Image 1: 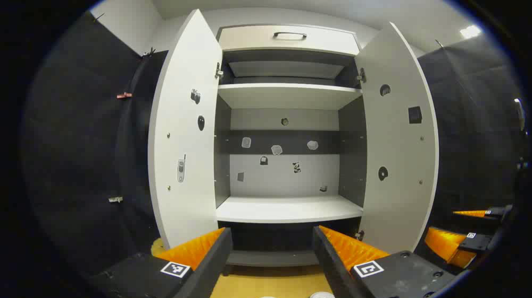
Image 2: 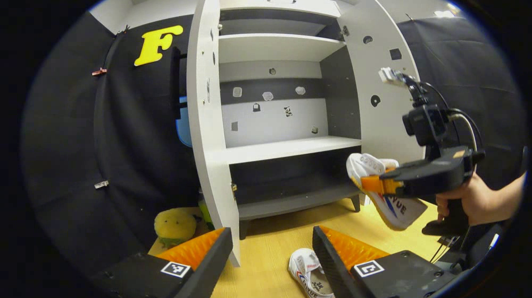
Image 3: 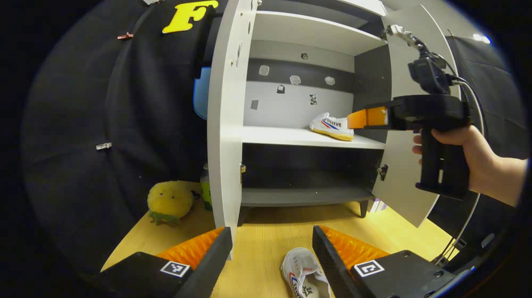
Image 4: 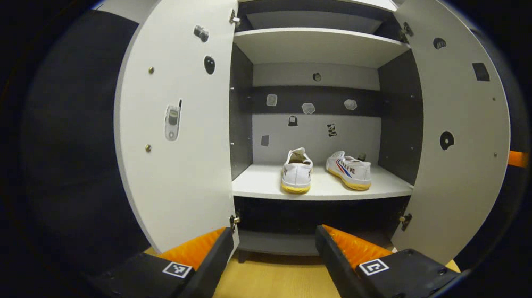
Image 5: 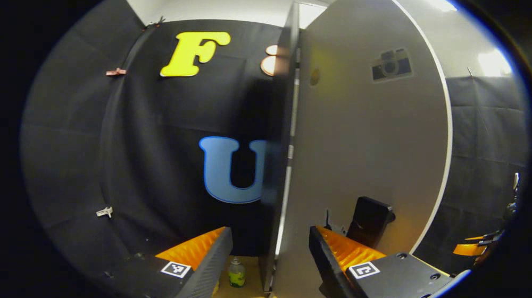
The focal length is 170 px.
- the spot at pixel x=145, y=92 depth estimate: 586 mm
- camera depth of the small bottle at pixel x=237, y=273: 421 mm
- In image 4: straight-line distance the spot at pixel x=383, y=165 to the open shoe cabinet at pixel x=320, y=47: 494 mm
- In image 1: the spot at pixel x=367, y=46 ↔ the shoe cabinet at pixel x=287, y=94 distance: 346 mm
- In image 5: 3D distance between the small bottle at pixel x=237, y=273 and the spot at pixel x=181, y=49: 1093 mm
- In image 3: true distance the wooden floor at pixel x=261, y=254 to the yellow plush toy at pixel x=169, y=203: 326 mm
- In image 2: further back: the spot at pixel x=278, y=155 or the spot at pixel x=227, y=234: the spot at pixel x=278, y=155
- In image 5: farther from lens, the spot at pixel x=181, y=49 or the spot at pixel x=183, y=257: the spot at pixel x=181, y=49
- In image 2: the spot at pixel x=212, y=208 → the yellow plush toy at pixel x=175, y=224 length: 382 mm
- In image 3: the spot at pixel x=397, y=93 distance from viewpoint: 382 mm
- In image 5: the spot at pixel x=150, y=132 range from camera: 597 mm
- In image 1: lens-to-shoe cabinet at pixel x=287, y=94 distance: 571 mm
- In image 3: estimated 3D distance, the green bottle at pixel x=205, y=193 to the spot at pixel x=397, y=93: 758 mm
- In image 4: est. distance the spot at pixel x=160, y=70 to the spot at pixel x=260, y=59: 486 mm
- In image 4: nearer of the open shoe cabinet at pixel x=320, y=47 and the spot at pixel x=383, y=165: the open shoe cabinet at pixel x=320, y=47
